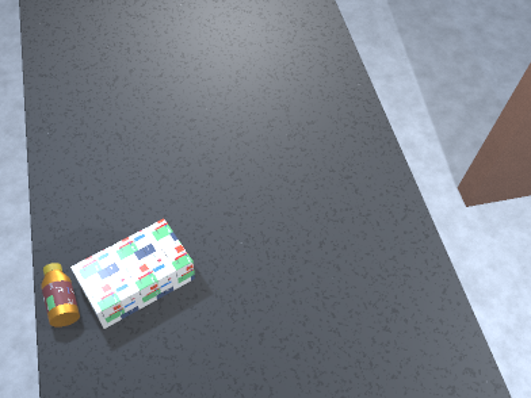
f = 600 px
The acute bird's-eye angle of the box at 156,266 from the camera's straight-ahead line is 51 deg.
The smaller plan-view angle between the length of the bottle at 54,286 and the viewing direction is 27 deg.
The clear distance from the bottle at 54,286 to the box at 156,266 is 0.009 m.
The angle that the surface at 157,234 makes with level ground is 0 deg.
